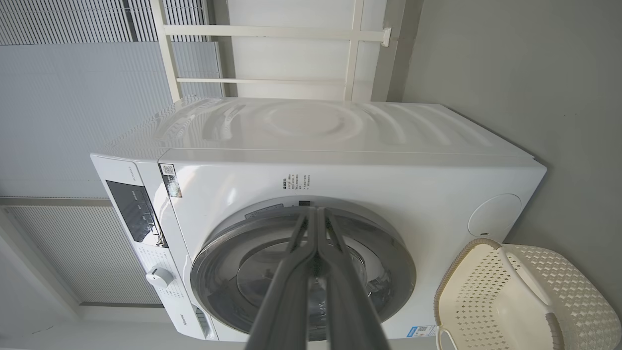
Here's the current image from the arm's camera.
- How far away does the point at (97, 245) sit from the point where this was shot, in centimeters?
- Somewhere near 152 cm.
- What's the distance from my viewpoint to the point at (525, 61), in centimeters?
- Close to 47 cm.
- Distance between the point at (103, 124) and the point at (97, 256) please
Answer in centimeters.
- roughly 99 cm
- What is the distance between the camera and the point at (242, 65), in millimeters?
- 1082 mm.
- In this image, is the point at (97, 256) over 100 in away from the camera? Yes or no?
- no
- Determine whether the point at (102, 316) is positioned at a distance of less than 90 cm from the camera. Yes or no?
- no
